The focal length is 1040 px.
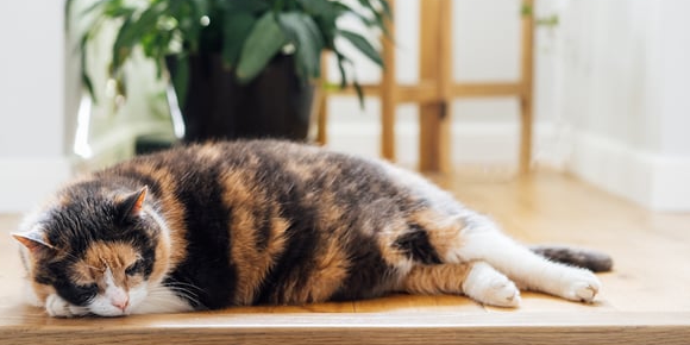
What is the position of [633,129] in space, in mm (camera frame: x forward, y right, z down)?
(3110, 852, -128)

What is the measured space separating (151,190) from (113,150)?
203 cm

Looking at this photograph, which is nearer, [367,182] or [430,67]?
[367,182]

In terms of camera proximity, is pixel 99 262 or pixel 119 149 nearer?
pixel 99 262

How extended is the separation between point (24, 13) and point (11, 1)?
43 mm

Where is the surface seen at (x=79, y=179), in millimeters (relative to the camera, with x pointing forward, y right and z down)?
(1696, -434, 11)

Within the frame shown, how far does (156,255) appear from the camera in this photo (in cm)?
152

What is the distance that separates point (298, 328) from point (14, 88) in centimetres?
149

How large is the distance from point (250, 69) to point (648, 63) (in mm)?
1128

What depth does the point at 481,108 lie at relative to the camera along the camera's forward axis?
4319mm

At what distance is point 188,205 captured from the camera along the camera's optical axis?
1.63 metres

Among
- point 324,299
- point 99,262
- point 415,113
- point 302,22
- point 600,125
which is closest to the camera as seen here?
point 99,262

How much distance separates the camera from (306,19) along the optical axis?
2792mm

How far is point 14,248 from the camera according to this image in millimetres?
2188

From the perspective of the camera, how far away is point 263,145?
1812mm

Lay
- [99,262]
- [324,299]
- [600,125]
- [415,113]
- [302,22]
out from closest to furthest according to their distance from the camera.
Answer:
[99,262] < [324,299] < [302,22] < [600,125] < [415,113]

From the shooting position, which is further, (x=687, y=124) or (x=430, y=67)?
(x=430, y=67)

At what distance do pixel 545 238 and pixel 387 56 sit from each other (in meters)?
1.34

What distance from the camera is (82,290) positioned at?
1478 millimetres

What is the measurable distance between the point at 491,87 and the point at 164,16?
138 centimetres

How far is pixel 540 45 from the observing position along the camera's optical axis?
421 centimetres

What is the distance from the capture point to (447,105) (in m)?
3.75

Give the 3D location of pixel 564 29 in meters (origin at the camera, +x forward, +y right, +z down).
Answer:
(3.96, 0.83, -0.54)
